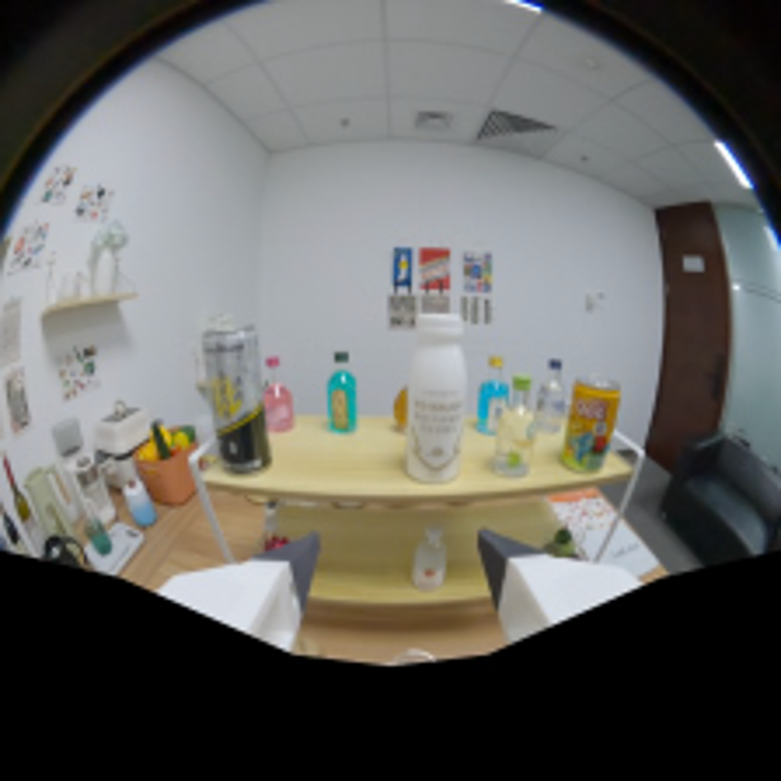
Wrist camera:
* **the white plastic bottle at (437, 378) width across:** 4.8 centimetres.
* **depth reading for the white plastic bottle at (437, 378):** 24.6 centimetres.
